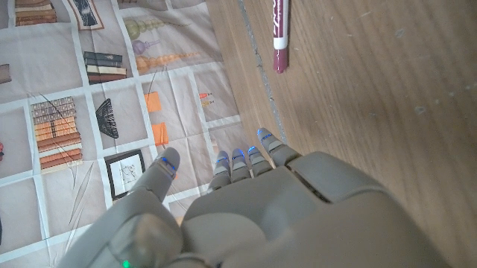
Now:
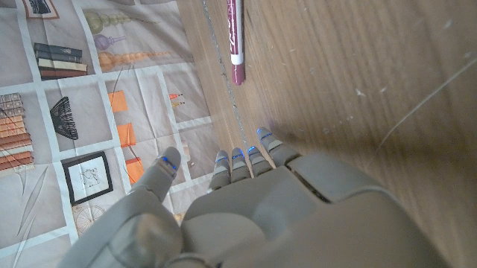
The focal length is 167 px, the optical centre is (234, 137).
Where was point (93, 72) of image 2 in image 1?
[131, 75]
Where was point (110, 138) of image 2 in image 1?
[146, 136]
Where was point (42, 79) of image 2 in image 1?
[90, 83]
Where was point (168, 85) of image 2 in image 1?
[198, 85]
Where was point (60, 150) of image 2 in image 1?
[104, 147]
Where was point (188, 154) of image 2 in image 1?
[218, 153]
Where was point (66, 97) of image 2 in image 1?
[109, 99]
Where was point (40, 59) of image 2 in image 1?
[88, 66]
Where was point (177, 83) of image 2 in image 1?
[206, 83]
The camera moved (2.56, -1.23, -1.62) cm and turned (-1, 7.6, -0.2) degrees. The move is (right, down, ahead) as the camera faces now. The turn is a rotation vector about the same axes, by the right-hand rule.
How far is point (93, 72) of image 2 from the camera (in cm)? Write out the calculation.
In image 1: (131, 75)
Lens distortion: small
Corrected for the turn = (131, 75) rotated by (1, -7.6, 0.2) degrees = (97, 65)
Disparity in y = 65 - 72 = -7 px, too small to triangulate
Depth ≈ 47.6 cm
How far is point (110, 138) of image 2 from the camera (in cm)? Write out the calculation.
In image 1: (146, 136)
Lens distortion: small
Corrected for the turn = (146, 136) rotated by (1, -7.6, 0.2) degrees = (115, 132)
Disparity in y = 132 - 138 = -6 px, too small to triangulate
Depth ≈ 46.7 cm
